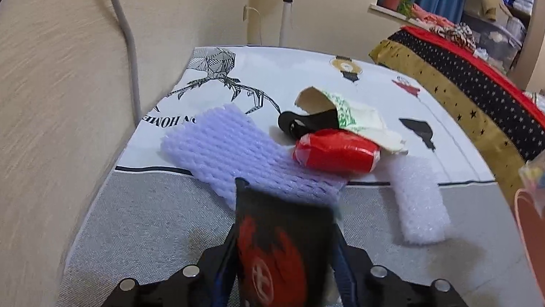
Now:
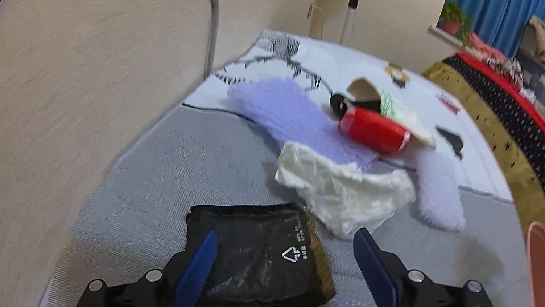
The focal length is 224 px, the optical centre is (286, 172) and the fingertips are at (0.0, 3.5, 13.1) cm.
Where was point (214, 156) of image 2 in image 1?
[160, 233]
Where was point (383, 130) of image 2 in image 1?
[349, 156]
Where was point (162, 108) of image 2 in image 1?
[95, 178]
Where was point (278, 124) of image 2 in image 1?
[221, 176]
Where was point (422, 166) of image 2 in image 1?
[397, 180]
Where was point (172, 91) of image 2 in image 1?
[101, 156]
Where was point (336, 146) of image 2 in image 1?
[295, 183]
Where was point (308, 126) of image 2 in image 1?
[258, 165]
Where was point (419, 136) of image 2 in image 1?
[390, 148]
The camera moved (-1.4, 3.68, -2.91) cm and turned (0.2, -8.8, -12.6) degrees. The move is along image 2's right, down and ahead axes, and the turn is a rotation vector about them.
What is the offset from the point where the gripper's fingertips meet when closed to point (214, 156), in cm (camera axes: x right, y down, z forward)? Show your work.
Same point in image 1: (160, 233)
Lens distortion: too large to triangulate
Estimated depth ≈ 16.9 cm
Right of the camera ≈ -5.6 cm
Down from the camera ≈ -1.3 cm
Offset = (right, down, depth) − fingertips = (-5.6, -1.3, 16.9) − (0.0, 3.5, 13.1) = (-5.6, -4.8, 3.8) cm
Between the fingers? no
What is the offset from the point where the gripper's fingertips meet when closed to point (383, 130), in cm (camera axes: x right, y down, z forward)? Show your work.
Same point in image 1: (349, 156)
Lens distortion: too large to triangulate
Estimated depth ≈ 17.5 cm
Right of the camera ≈ 8.2 cm
Down from the camera ≈ -3.6 cm
Offset = (right, down, depth) − fingertips = (8.2, -3.6, 17.5) − (0.0, 3.5, 13.1) = (8.2, -7.1, 4.4) cm
Between the fingers? no
